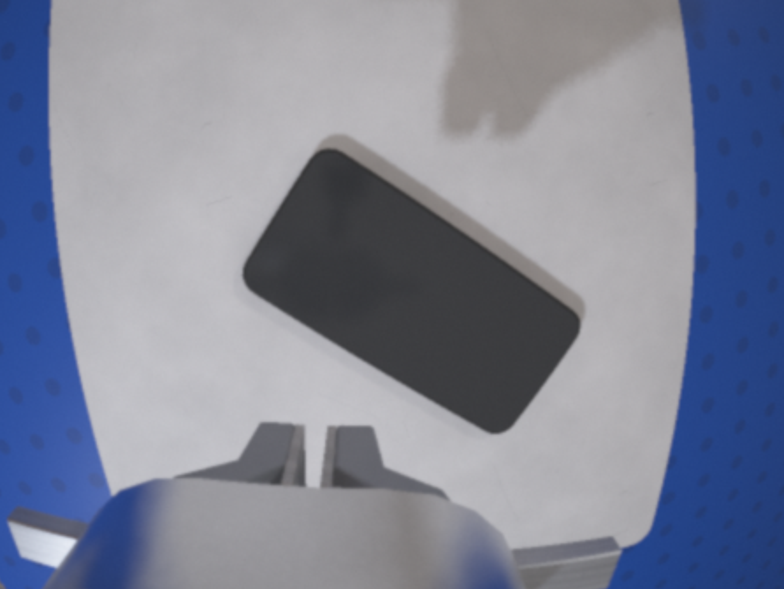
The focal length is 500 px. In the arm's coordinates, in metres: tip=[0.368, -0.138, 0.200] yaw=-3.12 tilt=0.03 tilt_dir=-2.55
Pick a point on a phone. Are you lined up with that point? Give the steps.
Phone: at (408, 292)
Spot straight below the gripper: (328, 342)
Gap right in the picture ≈ 0.036 m
Gap up in the picture ≈ 0.026 m
Picture right, in the arm's axes = (cos(yaw), sin(yaw)) = (cos(-3.12), sin(-3.12)) = (-1.000, -0.022)
Picture up, in the arm's axes = (-sin(yaw), cos(yaw)) = (0.022, -1.000)
Move = gap right * picture right + gap up * picture up = 0.036 * (-1.000, -0.022) + 0.026 * (0.022, -1.000) = (-0.035, -0.027) m
Target = tip + move = (0.368, -0.138) + (-0.035, -0.027) = (0.333, -0.165) m
Length of the move = sqrt((-0.035)^2 + (-0.027)^2) = 0.044 m
Lined up (within 0.02 m)? 0.044 >= 0.02, so no
